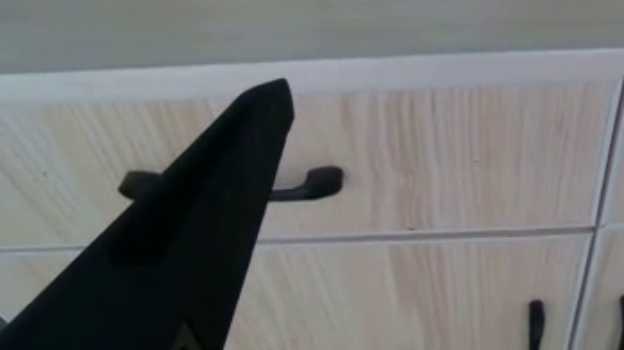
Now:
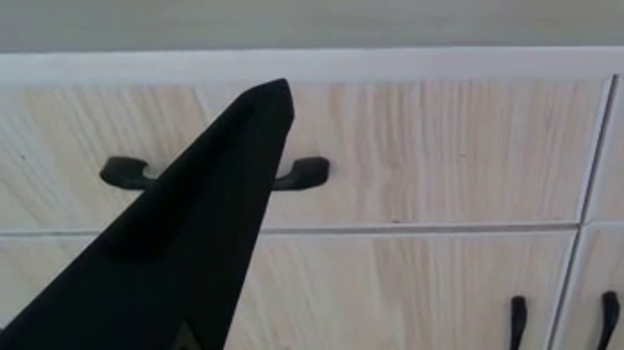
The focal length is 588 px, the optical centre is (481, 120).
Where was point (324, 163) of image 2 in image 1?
[338, 172]
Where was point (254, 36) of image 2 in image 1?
[265, 49]
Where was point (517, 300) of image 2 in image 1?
[535, 305]
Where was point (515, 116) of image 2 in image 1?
[526, 121]
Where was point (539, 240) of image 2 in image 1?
[554, 243]
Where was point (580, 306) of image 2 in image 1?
[598, 309]
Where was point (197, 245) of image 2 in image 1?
on the gripper
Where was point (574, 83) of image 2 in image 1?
[584, 85]
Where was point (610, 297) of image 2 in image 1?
out of view
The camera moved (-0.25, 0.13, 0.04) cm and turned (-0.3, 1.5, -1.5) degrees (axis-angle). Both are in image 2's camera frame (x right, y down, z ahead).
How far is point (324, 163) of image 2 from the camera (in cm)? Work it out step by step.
Match in image 1: (338, 172)
Lens distortion: small
Corrected for the turn = (338, 172) rotated by (0.3, -1.5, 1.5) degrees = (320, 165)
Shift in x = 320 - 324 = -4 px, too small to triangulate
Depth by eye ≈ 33.8 cm
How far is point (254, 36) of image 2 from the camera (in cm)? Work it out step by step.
Match in image 1: (265, 49)
Lens distortion: small
Corrected for the turn = (265, 49) rotated by (0.3, -1.5, 1.5) degrees = (249, 39)
Shift in x = 249 - 254 = -5 px, too small to triangulate
Depth by eye ≈ 29.4 cm
